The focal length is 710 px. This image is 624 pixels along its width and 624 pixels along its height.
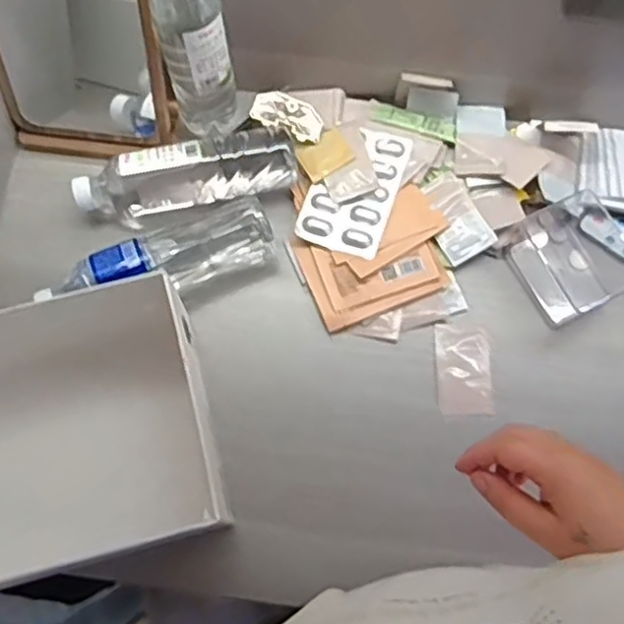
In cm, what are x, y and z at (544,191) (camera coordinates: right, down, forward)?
(22.3, -11.6, 67.8)

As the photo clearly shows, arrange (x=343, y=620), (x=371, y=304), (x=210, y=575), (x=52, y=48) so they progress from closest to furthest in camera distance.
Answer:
(x=343, y=620), (x=210, y=575), (x=371, y=304), (x=52, y=48)

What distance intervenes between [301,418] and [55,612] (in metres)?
0.377

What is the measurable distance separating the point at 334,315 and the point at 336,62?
0.859ft

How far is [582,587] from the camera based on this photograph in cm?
34.5

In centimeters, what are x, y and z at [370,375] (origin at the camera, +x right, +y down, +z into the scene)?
(5.5, 6.0, 66.4)

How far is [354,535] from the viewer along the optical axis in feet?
2.059

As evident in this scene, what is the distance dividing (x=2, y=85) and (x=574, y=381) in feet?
2.011

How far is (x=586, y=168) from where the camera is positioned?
27.94 inches

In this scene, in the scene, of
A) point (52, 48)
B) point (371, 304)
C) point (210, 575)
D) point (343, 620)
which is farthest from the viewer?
point (52, 48)

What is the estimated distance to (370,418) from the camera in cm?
65.6

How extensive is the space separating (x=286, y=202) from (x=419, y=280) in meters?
0.158

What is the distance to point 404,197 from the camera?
0.697 m

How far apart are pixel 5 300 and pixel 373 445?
37.6cm

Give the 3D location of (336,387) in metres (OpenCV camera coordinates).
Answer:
(0.023, 0.070, 0.661)

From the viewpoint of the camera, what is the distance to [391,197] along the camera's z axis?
0.694 meters

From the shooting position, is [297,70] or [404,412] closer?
[404,412]

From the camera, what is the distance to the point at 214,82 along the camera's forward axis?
649 millimetres

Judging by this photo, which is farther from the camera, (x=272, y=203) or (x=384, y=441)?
(x=272, y=203)

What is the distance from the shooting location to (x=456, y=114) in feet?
2.381

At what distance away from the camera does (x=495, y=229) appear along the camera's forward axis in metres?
0.694

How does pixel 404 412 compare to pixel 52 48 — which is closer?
pixel 404 412

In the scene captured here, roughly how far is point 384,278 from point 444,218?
8.9 centimetres
